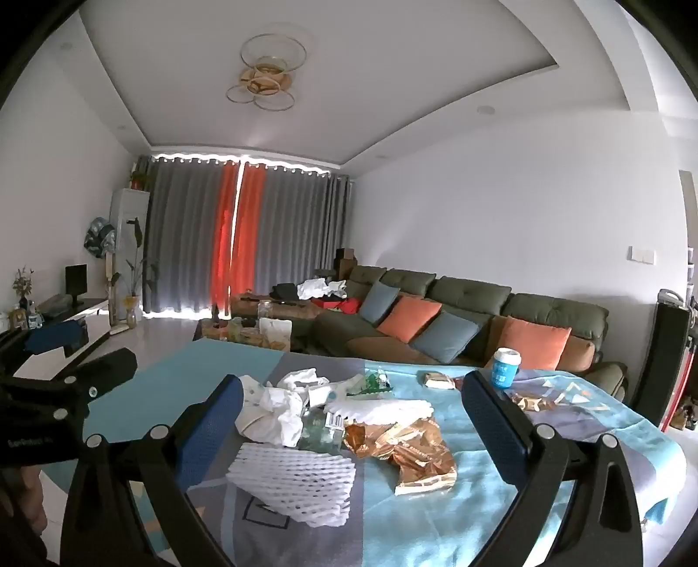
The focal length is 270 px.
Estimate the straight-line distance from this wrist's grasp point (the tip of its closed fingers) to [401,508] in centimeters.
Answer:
17.0

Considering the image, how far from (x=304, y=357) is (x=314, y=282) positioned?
9.564 feet

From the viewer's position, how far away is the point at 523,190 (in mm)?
1630

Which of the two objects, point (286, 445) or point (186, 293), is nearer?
point (286, 445)

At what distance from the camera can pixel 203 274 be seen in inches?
135.68

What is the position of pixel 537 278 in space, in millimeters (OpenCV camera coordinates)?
(1311, -174, 1556)

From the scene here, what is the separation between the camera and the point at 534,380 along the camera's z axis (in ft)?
1.622

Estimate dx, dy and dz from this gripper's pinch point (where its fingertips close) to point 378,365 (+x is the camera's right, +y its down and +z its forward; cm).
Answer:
(5.7, 9.5, 42.6)

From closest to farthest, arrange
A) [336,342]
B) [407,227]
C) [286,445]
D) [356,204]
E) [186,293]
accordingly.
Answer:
[286,445], [336,342], [407,227], [186,293], [356,204]

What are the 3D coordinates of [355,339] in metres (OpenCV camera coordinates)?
(0.029, 0.268, 1.973)

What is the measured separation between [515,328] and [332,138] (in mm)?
2939

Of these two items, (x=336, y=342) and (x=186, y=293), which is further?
(x=186, y=293)

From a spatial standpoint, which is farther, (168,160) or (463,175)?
(168,160)

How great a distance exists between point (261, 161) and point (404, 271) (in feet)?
8.953

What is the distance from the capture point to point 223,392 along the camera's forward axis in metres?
0.086

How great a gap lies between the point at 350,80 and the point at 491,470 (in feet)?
8.167

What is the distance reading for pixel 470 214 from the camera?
84.28 inches

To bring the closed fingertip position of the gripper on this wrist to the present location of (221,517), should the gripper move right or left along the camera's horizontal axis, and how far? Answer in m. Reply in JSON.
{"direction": "left", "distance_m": 0.110}

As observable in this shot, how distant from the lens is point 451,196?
2.358 metres

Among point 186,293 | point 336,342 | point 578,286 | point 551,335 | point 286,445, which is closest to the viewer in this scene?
point 286,445

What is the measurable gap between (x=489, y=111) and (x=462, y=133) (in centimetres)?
53.1

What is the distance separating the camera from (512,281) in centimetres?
175.1

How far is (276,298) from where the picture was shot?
10.496 feet

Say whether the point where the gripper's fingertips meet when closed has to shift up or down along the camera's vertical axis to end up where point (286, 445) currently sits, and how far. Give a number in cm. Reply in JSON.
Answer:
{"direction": "down", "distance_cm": 10.8}

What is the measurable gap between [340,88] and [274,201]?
7.308 feet

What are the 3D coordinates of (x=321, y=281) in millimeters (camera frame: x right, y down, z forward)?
(-391, -281, 3468)

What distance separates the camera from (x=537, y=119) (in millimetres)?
1371
